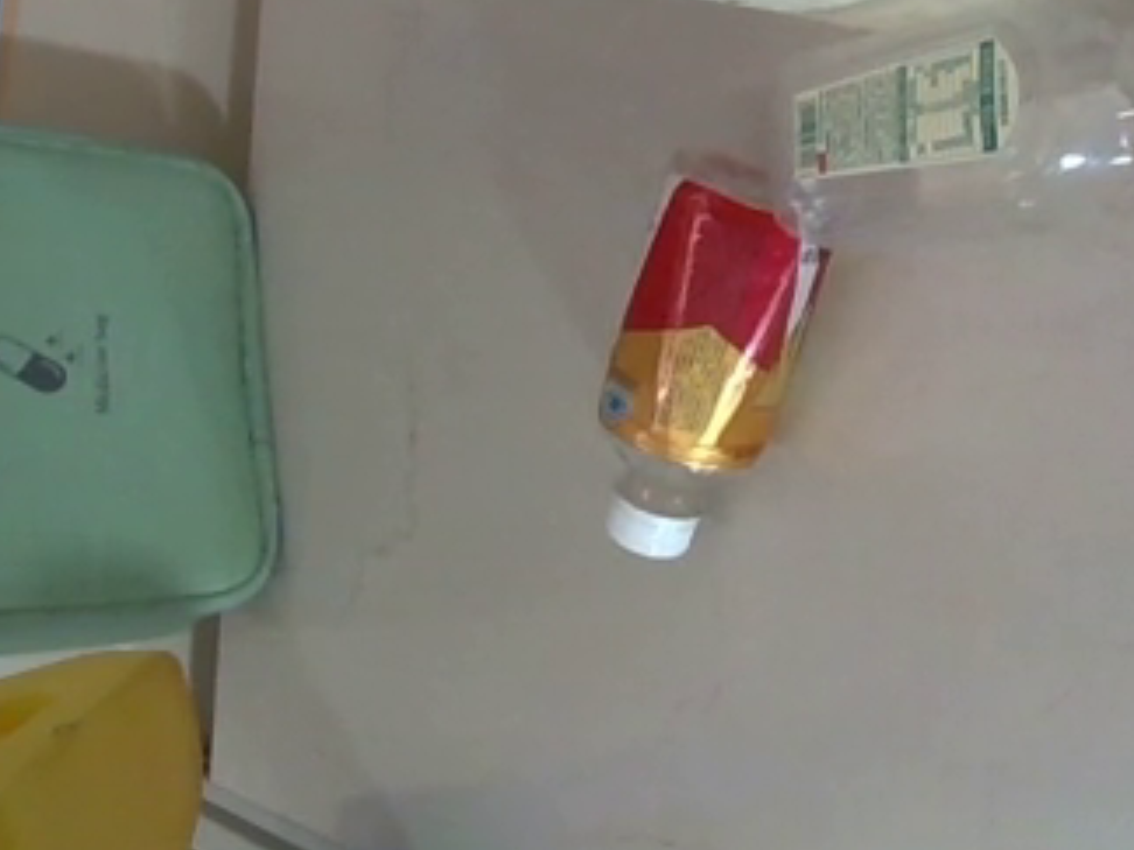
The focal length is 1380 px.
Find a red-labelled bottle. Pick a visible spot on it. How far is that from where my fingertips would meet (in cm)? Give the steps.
Where the fingertips would meet: pixel (730, 722), depth ~ 9.4 cm
Red-labelled bottle: pixel (729, 281), depth ~ 41.5 cm
Forward = object depth - fingertip depth = 41.5 - 9.4 = 32.1 cm
Right of the fingertips ~ 0.4 cm
Down from the fingertips ~ -1.8 cm
Straight-line distance = sqrt(forward**2 + right**2 + down**2) = sqrt(32.1**2 + 0.4**2 + (-1.8)**2) = 32.2 cm
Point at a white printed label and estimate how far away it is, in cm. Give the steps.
Pixel: (932, 110)
Edge pixels: (890, 69), (918, 166)
Apparent span = sqrt((918 - 890)**2 + (166 - 69)**2) = 101 px
Real span ~ 2.8 cm
Depth = focal length * real span / apparent span = 1380 * 2.8 / 101 = 38.3 cm
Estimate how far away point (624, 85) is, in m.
0.555
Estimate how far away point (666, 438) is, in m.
0.438
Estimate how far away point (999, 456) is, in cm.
40.3
